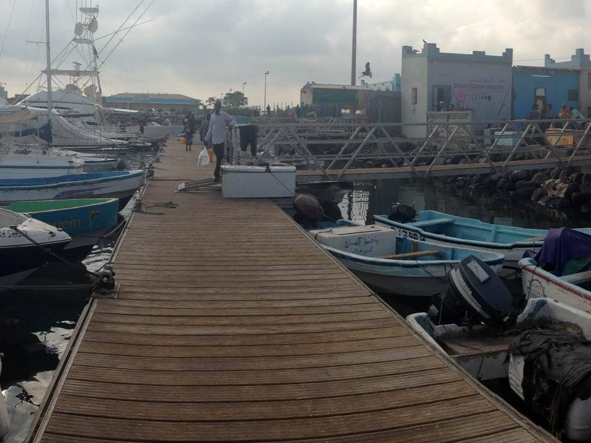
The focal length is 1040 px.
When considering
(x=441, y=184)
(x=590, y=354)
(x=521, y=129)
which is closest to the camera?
(x=590, y=354)

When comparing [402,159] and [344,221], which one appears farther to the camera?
[402,159]

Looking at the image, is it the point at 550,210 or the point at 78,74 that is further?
the point at 78,74

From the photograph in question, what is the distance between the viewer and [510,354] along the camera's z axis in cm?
799

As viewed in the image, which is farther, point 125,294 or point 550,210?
point 550,210

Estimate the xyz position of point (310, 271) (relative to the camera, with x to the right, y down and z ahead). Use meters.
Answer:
(0.20, 0.57, 12.03)

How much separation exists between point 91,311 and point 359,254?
482 centimetres

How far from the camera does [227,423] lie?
6.50 m

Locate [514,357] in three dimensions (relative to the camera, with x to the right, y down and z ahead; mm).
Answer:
(1694, 1044, 7865)

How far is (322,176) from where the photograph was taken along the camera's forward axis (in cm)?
2208

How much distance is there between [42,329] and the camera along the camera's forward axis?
44.4 feet

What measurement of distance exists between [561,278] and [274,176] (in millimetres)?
9801

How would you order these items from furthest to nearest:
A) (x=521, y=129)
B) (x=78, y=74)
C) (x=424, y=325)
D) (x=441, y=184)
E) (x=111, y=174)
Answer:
(x=78, y=74) → (x=441, y=184) → (x=521, y=129) → (x=111, y=174) → (x=424, y=325)

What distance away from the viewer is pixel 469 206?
3015 cm

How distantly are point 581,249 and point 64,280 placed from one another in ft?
28.3

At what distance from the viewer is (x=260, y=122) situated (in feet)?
116

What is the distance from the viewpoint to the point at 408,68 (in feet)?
109

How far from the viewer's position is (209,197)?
803 inches

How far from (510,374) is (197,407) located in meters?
2.52

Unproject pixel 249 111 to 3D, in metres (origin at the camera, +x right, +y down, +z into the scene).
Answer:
(-2.93, -7.49, 71.96)

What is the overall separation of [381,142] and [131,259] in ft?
40.0

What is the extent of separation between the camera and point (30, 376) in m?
11.4

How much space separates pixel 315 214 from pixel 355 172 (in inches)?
129
